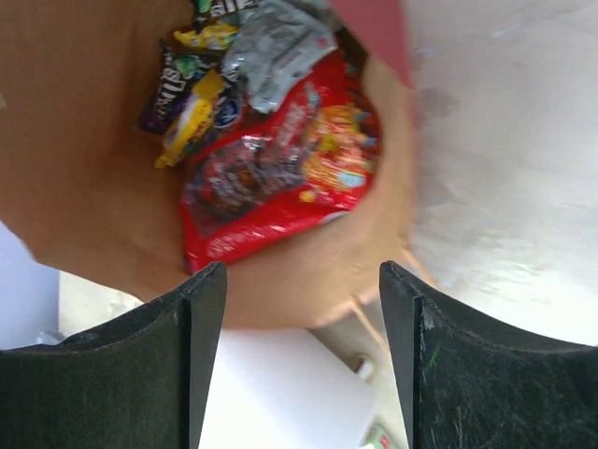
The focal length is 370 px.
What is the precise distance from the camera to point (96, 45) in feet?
0.977

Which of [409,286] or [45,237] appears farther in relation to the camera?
[45,237]

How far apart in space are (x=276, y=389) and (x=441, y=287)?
191 millimetres

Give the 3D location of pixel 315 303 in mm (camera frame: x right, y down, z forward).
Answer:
(8, 59, 293)

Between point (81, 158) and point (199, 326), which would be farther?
point (81, 158)

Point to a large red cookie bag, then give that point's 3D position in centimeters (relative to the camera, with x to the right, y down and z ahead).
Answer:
(281,187), at (-2.1, -3.8, 33.3)

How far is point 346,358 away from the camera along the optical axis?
1.398 feet

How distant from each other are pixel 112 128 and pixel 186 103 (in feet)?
0.244

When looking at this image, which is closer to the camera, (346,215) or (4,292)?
(346,215)

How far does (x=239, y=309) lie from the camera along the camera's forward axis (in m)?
0.296

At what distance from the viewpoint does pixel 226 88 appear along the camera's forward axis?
0.350 meters

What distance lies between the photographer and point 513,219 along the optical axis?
330mm

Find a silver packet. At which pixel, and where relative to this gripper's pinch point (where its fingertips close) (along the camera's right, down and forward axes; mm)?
(276, 51), offset (-24, -170, 168)

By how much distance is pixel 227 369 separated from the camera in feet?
0.946

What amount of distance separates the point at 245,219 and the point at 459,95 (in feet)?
0.750

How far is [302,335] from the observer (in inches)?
13.97

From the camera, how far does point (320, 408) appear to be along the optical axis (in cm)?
28.5

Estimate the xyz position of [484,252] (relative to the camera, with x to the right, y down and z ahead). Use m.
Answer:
(0.169, 0.021, 0.345)

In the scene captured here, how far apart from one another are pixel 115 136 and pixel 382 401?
1.316ft
